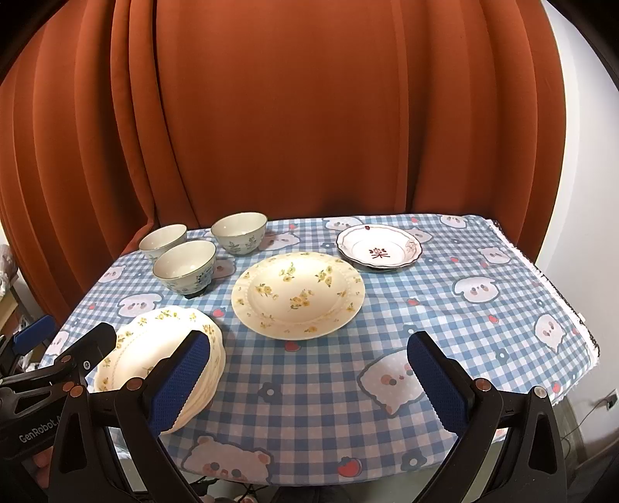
is the spot at pixel (x=502, y=353) closer than 20 centimetres to the camera
Answer yes or no.
no
How far is the spot at pixel (x=386, y=85) from where the picture was taken? Say it as you would aloud.
forty-two centimetres
What is the depth value of the spot at pixel (x=190, y=204)? Say it as you would aloud.
sixty-one centimetres
Tell me the distance from the viewpoint to the spot at pixel (x=330, y=220). Say it as you would aloud.
sixty-four centimetres
Let me know the depth of the spot at pixel (x=446, y=82). Say it as you would aloud.
forty centimetres
